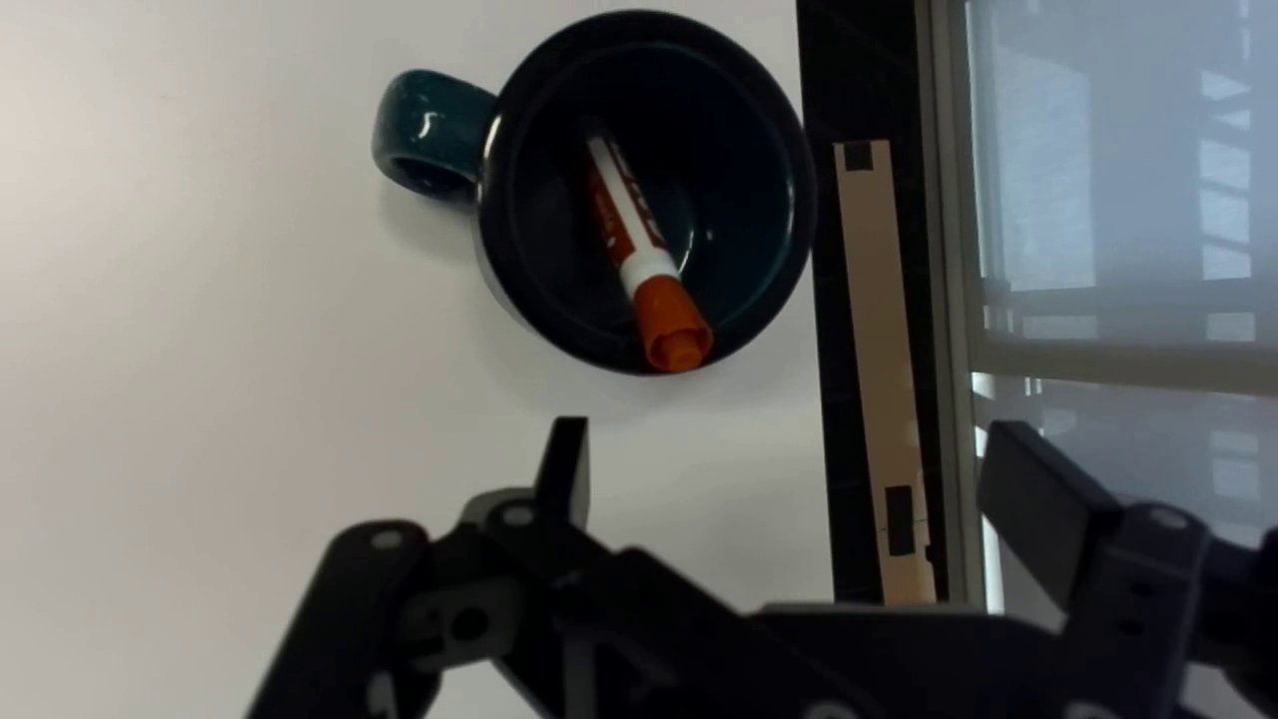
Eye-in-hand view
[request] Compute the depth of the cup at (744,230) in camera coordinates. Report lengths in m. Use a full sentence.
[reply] From where the picture was taken, the cup at (744,230) is about 0.262 metres away.
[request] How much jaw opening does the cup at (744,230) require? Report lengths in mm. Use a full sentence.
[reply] The cup at (744,230) is approximately 105 millimetres in width.
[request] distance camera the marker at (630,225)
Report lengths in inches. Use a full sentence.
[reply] Relative to the camera, the marker at (630,225) sits at a depth of 9.1 inches.
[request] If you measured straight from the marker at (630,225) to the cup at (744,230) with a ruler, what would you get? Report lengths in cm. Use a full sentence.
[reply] The marker at (630,225) and the cup at (744,230) sit about 5.0 centimetres from each other.
